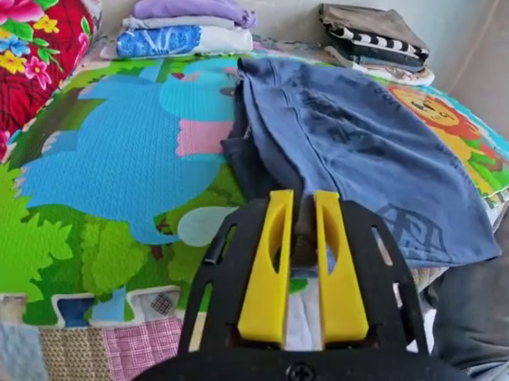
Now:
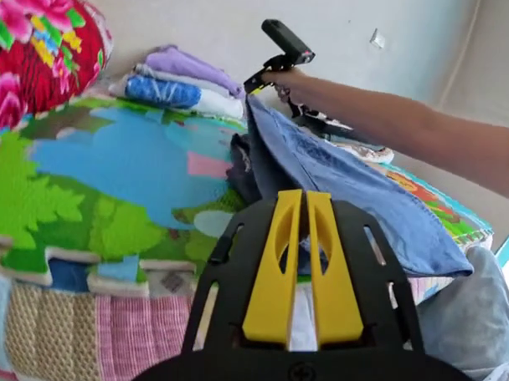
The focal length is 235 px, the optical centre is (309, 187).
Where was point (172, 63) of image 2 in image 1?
[165, 7]
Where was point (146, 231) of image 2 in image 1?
[130, 255]
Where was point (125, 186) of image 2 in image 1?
[108, 197]
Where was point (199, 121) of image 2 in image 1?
[202, 65]
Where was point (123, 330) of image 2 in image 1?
[128, 354]
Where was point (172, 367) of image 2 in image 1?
on the gripper
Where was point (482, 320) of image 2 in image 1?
out of view
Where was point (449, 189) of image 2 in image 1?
[495, 114]
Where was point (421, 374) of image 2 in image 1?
on the gripper
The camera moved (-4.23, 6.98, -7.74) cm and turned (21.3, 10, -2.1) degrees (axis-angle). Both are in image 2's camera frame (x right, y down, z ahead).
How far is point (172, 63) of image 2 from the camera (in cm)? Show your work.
Match in image 1: (165, 7)
Lens distortion: too large to triangulate
Depth by eye: about 65.3 cm
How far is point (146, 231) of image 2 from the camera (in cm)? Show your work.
Match in image 1: (130, 255)
Lens distortion: too large to triangulate
Depth by eye: about 19.1 cm
